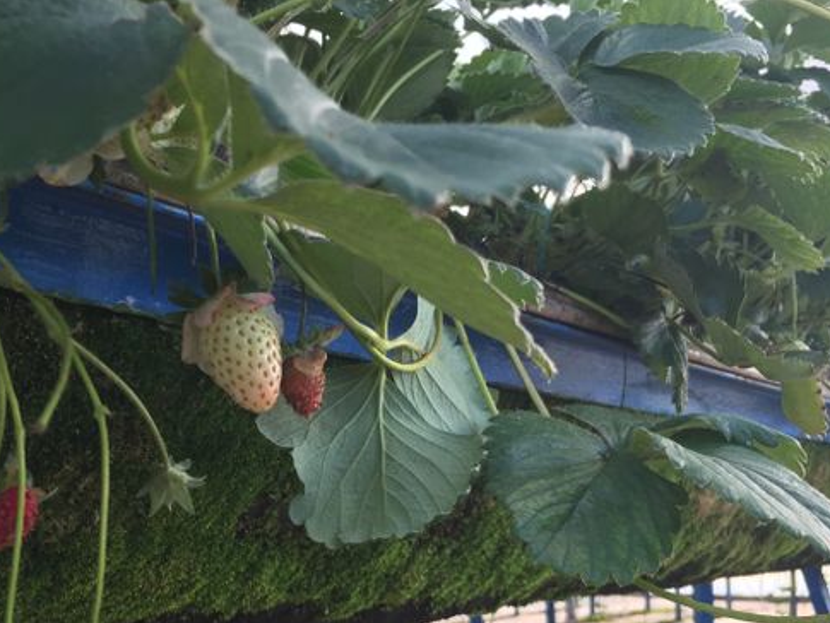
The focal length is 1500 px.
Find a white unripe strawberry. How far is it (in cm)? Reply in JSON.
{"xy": [238, 346], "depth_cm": 47.3}
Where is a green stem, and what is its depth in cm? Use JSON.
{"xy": [21, 481], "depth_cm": 43.0}
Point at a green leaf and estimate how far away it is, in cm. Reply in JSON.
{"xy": [394, 142], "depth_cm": 30.8}
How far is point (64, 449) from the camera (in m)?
0.552
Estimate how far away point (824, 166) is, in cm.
68.7
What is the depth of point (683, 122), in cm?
54.1
